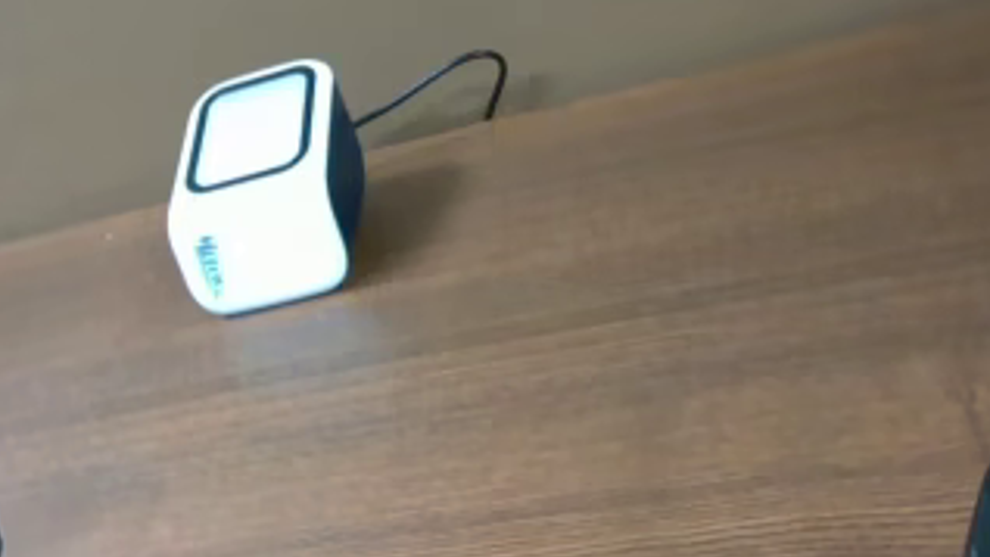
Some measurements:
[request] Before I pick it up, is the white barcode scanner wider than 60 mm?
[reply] Yes.
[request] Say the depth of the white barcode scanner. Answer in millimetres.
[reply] 512 mm or so.
